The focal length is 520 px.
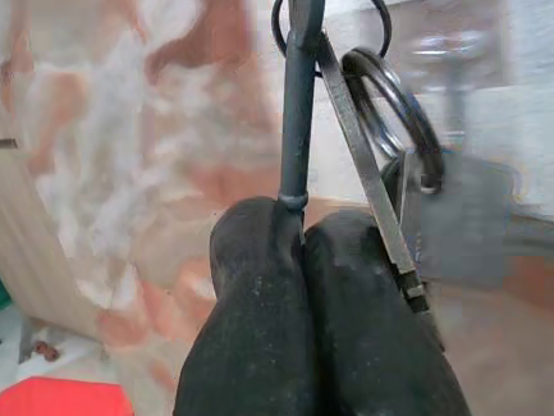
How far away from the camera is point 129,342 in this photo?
11.25 inches

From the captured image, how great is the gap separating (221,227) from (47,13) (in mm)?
159

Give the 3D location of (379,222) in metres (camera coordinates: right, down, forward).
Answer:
(0.015, 0.002, 0.079)

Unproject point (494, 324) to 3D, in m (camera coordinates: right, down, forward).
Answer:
(0.067, 0.036, 0.163)

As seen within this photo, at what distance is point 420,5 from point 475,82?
0.024m

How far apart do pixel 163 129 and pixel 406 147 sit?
12.1 cm

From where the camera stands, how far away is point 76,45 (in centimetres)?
20.5

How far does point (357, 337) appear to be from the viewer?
0.206ft

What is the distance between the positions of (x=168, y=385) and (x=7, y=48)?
18.9 cm

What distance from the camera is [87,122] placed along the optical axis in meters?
0.224

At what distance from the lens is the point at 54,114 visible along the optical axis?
232mm

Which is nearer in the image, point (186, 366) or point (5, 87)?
point (186, 366)

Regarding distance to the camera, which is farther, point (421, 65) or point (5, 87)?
point (5, 87)

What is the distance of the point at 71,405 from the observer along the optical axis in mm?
744

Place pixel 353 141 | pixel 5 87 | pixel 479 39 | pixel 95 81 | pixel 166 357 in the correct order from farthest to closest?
pixel 166 357 → pixel 5 87 → pixel 95 81 → pixel 479 39 → pixel 353 141

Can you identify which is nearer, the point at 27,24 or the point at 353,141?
the point at 353,141

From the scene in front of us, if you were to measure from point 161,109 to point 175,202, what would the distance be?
1.59 inches

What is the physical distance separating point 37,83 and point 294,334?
209 millimetres

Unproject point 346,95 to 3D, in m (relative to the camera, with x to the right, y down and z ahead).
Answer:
(0.011, -0.018, 0.084)

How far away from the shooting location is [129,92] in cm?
20.5

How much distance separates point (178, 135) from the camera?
0.202 m

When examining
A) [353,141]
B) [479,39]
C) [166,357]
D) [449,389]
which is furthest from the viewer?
[166,357]

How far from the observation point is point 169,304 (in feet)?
0.822
